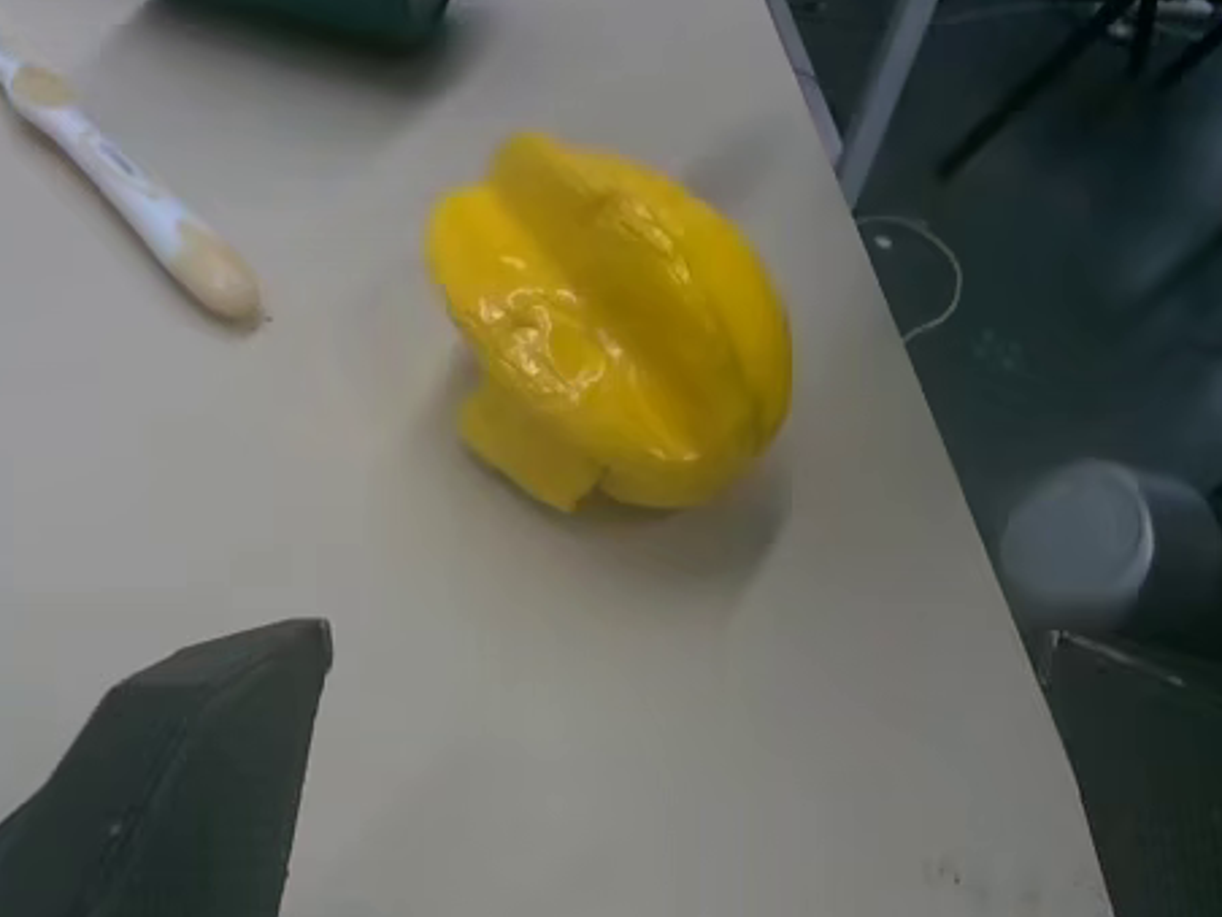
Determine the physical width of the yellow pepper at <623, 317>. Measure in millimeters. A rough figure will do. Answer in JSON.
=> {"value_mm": 69}
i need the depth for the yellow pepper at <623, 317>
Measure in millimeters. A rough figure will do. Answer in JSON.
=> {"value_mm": 244}
